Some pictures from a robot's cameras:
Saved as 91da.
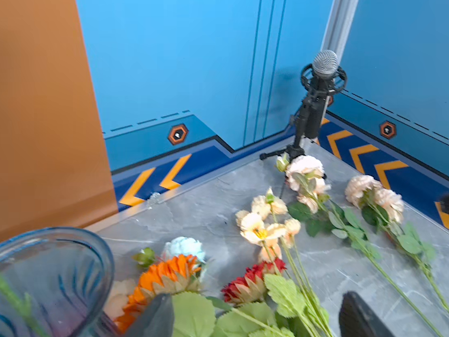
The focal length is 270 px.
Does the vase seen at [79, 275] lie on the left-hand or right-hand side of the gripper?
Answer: left
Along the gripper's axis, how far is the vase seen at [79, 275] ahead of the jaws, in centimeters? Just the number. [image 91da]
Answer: 9
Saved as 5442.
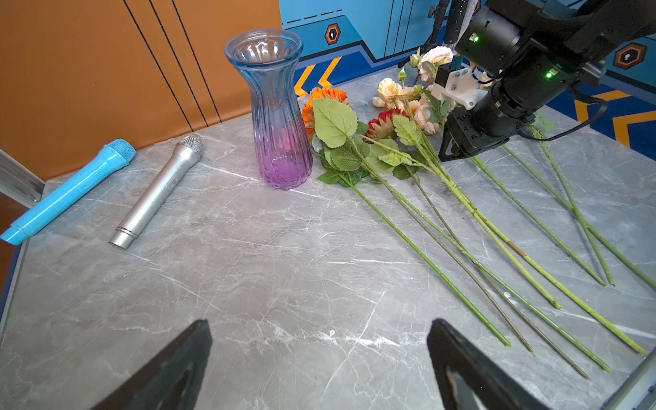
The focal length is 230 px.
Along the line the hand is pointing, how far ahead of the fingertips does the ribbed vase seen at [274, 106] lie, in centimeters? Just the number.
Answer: 28
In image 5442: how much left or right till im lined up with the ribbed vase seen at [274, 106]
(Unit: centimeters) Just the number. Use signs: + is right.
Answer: -6
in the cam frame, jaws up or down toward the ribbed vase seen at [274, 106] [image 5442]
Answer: up
